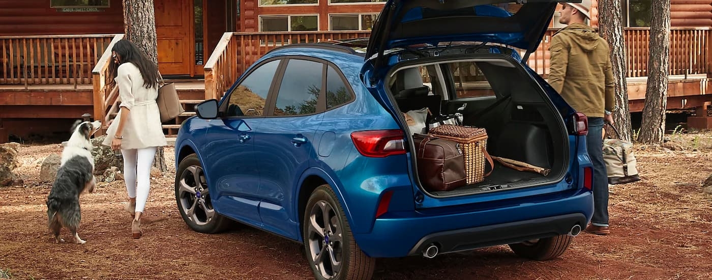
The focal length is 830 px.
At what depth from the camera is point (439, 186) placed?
4797 mm

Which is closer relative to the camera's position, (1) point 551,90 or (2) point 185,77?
(1) point 551,90

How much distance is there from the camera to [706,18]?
19969mm

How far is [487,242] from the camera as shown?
15.6 feet

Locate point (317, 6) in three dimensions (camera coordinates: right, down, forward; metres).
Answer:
(-0.77, -2.69, 16.78)

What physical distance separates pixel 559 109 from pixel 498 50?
0.53m

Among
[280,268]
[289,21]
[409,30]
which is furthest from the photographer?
[289,21]

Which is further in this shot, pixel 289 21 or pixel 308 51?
pixel 289 21

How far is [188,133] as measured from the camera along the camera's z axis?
22.9 feet

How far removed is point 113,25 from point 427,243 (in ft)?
50.8

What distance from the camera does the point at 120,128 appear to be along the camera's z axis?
6.74 meters

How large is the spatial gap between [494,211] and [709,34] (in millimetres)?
15315

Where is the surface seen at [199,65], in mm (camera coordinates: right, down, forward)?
(-3548, -1691, 18906)

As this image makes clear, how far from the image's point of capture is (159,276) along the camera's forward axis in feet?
18.5

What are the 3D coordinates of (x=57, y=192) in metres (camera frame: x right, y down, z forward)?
(-2.34, 0.41, 6.53)

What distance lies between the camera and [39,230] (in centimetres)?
740

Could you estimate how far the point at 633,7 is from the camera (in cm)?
1997

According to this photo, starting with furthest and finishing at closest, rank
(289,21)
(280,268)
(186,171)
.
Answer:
(289,21), (186,171), (280,268)

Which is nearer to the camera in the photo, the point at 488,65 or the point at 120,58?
the point at 488,65

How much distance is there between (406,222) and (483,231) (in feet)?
1.58

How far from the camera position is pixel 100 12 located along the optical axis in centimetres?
1858

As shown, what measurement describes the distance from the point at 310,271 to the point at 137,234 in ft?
6.27

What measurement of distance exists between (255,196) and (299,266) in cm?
59
